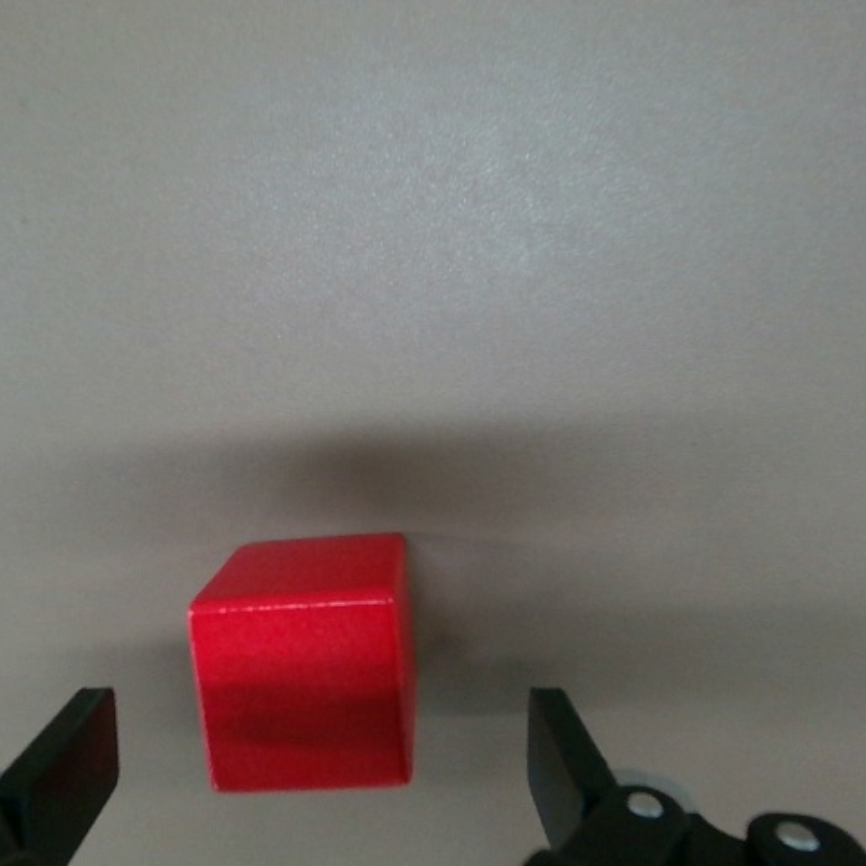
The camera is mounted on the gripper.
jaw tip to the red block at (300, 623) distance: 3.1 cm
